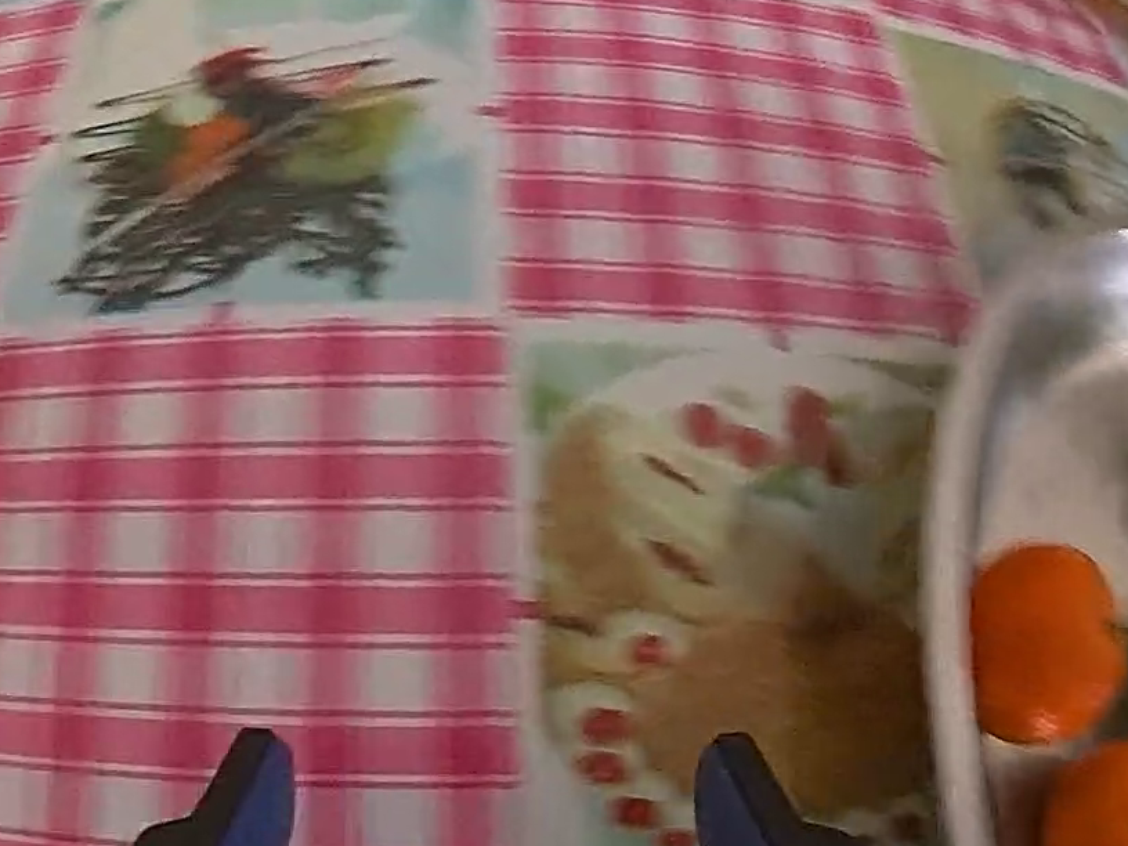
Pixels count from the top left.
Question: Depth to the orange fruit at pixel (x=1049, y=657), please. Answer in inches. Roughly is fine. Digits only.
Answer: 5

